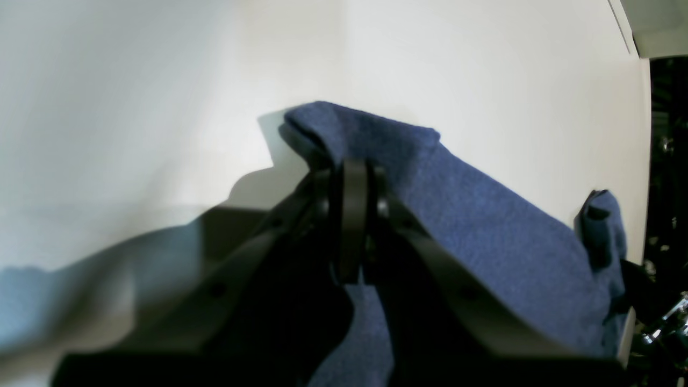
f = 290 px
Measured from the camera, the point at (451, 54) is 19.2cm away.
In the real scene, the t-shirt located at (472, 215) and the point at (363, 179) are separated by 11.8cm, point to point.
In this image, the depth of the t-shirt located at (472, 215) is roughly 18.9cm.
The camera sees the point at (194, 189) at a depth of 10.6cm.
Relative to the camera, the point at (66, 348) sits at a depth of 8.9cm.
Checking the point at (135, 294) against the point at (417, 46), the farther from the camera turns out to be the point at (417, 46).
